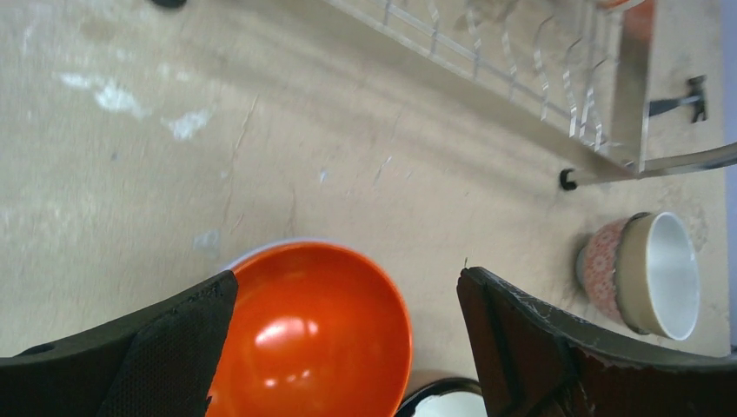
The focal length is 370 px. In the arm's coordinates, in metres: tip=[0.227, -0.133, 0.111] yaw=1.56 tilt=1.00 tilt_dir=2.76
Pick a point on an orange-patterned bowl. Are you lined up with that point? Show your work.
Orange-patterned bowl: at (315, 360)
Spot straight below the gripper: (315, 267)
Offset right in the picture ≈ 0.011 m
Offset up in the picture ≈ -0.052 m
Picture right, in the arm's axes = (cos(yaw), sin(yaw)) = (cos(1.56), sin(1.56)) = (0.011, 1.000)
Picture up, in the arm's axes = (-sin(yaw), cos(yaw)) = (-1.000, 0.011)
Move = offset right * picture right + offset up * picture up = 0.011 * (0.011, 1.000) + (-0.052) * (-1.000, 0.011) = (0.052, 0.010) m
Target = tip + move = (0.227, -0.133) + (0.052, 0.010) = (0.279, -0.123) m
Distance to move = sqrt(0.052^2 + 0.010^2) = 0.053 m
Lined up (within 0.02 m)? 0.053 >= 0.02, so no
